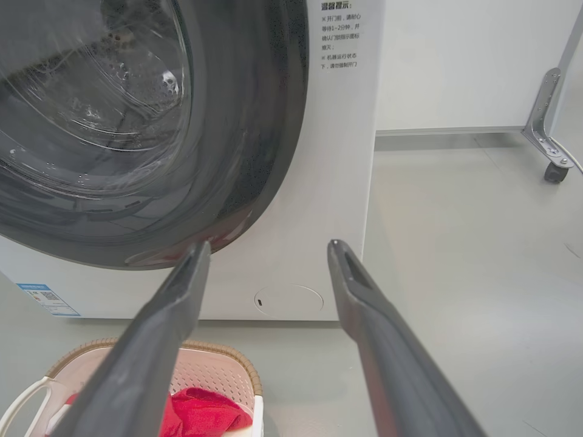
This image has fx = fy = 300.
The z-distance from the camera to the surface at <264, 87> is 255 millimeters.
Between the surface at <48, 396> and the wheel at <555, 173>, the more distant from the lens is the wheel at <555, 173>.
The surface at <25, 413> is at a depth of 437 millimeters.
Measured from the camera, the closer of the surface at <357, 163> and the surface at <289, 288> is the surface at <357, 163>.
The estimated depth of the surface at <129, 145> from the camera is 341 millimeters.
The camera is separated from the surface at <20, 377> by 489 millimeters.
